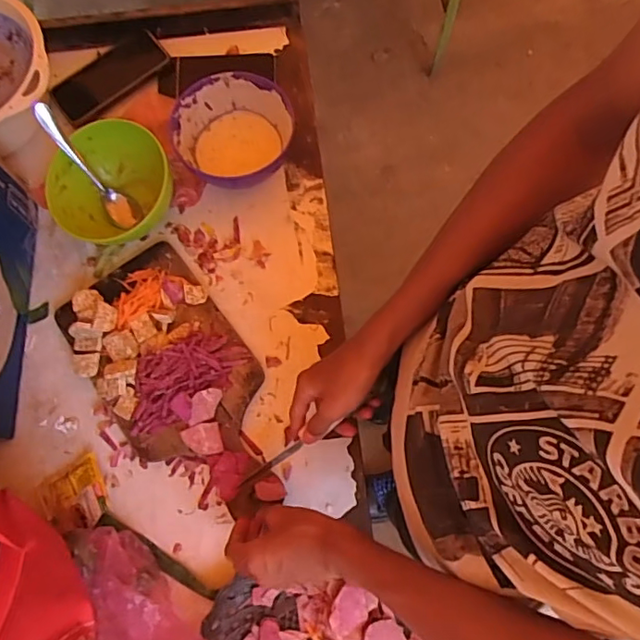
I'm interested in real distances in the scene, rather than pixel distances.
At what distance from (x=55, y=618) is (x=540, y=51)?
1.830 m

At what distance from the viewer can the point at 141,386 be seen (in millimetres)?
610

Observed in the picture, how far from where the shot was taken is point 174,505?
0.603 meters

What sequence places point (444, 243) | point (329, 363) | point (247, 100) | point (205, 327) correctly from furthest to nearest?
point (247, 100) → point (205, 327) → point (329, 363) → point (444, 243)

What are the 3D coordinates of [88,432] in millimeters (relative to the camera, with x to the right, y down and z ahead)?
(-265, 128, 626)

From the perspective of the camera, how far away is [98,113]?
2.443 feet

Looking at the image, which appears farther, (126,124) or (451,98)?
(451,98)

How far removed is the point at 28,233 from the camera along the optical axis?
682mm

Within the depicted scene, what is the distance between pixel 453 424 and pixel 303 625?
0.327 m

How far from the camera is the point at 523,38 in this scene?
1.641 meters

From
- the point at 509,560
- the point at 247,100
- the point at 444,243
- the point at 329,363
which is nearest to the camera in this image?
the point at 509,560

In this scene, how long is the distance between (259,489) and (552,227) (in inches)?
15.57

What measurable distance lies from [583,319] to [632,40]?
6.81 inches

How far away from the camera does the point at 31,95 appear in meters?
0.666

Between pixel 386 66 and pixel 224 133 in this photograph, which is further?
pixel 386 66

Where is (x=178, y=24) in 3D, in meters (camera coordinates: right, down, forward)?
(-0.203, -0.423, 0.784)

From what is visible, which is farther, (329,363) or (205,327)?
(205,327)

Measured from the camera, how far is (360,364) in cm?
50.0

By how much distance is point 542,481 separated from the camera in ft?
0.919

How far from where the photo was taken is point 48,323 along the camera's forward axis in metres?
0.676

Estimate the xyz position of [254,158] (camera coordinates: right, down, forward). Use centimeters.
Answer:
(-8.7, -21.5, 72.9)

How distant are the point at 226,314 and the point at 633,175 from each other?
1.630 ft

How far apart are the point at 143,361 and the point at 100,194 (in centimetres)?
23.2
